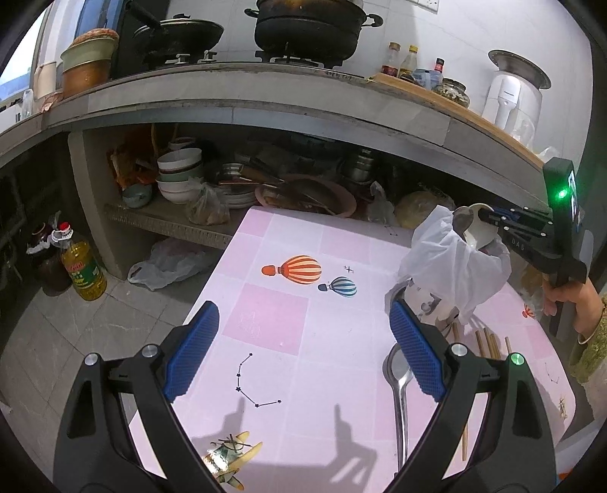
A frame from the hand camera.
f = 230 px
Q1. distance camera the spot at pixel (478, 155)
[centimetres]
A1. 30.9

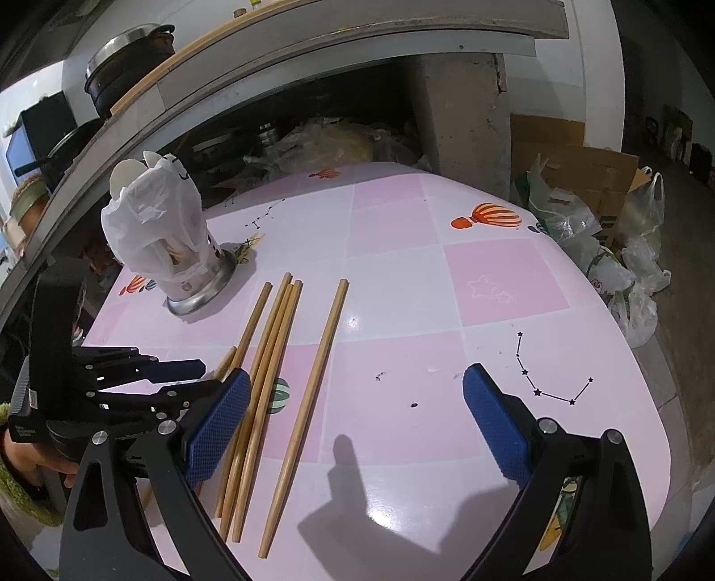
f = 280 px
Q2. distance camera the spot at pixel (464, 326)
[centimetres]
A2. 19.4

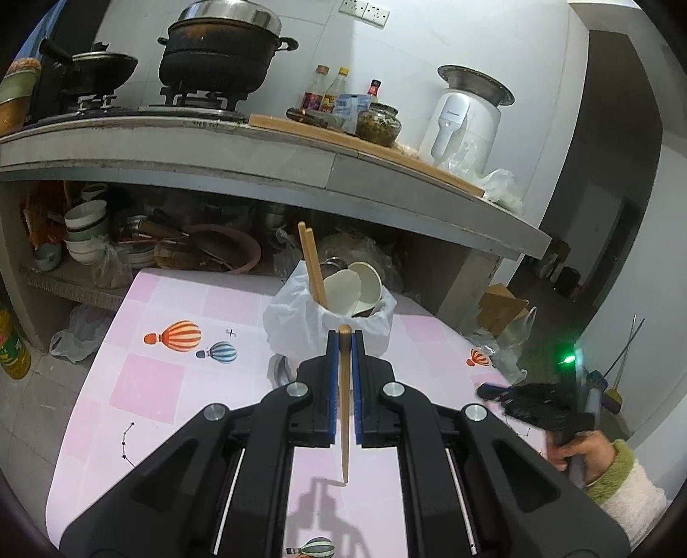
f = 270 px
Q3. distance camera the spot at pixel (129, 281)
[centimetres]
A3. 51.5

